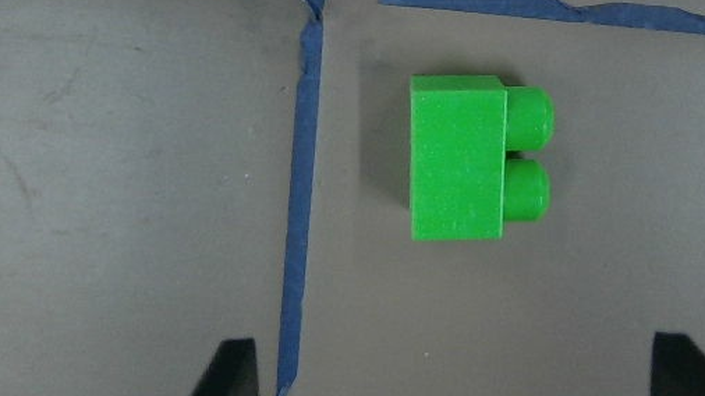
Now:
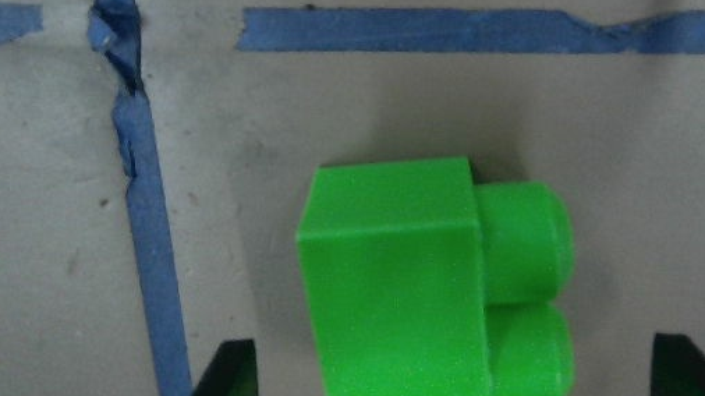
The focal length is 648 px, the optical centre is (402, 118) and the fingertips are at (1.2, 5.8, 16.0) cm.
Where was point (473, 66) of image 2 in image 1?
[504, 23]
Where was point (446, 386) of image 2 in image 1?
[480, 194]
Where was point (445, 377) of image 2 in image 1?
[480, 187]
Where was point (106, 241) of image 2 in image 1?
[279, 114]
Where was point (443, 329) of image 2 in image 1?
[481, 157]
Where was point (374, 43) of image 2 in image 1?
[452, 6]
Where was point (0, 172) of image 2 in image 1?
[229, 64]
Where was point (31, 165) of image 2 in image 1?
[247, 61]
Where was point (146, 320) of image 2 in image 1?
[292, 169]
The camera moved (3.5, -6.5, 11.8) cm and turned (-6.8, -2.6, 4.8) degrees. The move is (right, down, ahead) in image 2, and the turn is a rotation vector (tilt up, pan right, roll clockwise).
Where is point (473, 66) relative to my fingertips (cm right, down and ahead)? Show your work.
In image 1: (504, 23)
Lens distortion: small
With the camera's turn undone = (504, 23) rotated by (6.8, 2.6, -4.8) degrees = (526, -68)
Parallax in y = -68 − 66 = -134 px
Pixels from centre = -68 − 118 = -186 px
Depth = (focal length × move down − pixels from centre × move ahead) ÷ parallax = (648 × (-6.5) − (-186) × 11.8) ÷ (-134) = (-4212 − (-2194.8)) ÷ (-134) = -2017.2 ÷ (-134) = 15.1 cm
Right of the camera = (x − centre x) × depth ÷ focal length = (473 − 402) × 15.1 ÷ 648 = 1.7 cm
Down from the camera = (y − centre y) × depth ÷ focal length = (66 − 118) × 15.1 ÷ 648 = -1.2 cm
Offset = (right, down, depth) − fingertips = (1.7, -1.2, 15.1) − (1.2, 5.8, 16.0) = (0.5, -7.0, -0.9) cm
Would closing now pinch that exact spot? no
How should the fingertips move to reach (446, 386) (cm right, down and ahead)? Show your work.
In image 1: (480, 194)
Lens distortion: small
With the camera's turn undone = (480, 194) rotated by (6.8, 2.6, -4.8) degrees = (512, 109)
Parallax in y = 109 − 386 = -277 px
Pixels from centre = 109 − 118 = -9 px
Depth = (focal length × move down − pixels from centre × move ahead) ÷ parallax = (648 × (-6.5) − (-9) × 11.8) ÷ (-277) = (-4212 − (-106.2)) ÷ (-277) = -4105.8 ÷ (-277) = 14.8 cm
Right of the camera = (x − centre x) × depth ÷ focal length = (446 − 402) × 14.8 ÷ 648 = 1.0 cm
Down from the camera = (y − centre y) × depth ÷ focal length = (386 − 118) × 14.8 ÷ 648 = 6.1 cm
Offset = (right, down, depth) − fingertips = (1.0, 6.1, 14.8) − (1.2, 5.8, 16.0) = (-0.2, 0.3, -1.2) cm
Would closing now pinch that exact spot? yes
